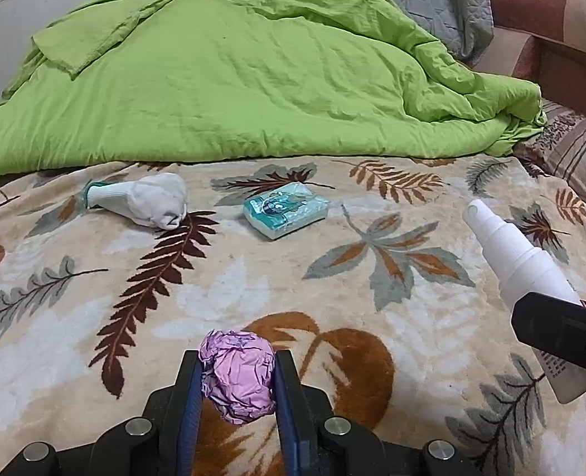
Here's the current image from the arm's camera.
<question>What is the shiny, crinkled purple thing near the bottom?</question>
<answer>A ball of crumpled foil</answer>
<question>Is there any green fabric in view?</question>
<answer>Yes, there is</answer>
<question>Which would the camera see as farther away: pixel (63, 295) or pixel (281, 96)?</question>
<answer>pixel (281, 96)</answer>
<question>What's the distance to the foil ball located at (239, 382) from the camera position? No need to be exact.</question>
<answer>approx. 0.10 metres</answer>
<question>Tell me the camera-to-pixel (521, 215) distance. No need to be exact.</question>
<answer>approx. 0.42 metres</answer>
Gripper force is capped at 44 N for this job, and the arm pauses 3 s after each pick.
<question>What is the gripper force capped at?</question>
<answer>The gripper force is capped at 44 N.</answer>
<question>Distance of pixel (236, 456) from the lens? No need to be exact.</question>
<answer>approx. 0.14 metres</answer>
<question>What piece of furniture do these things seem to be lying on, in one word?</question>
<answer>Bed</answer>
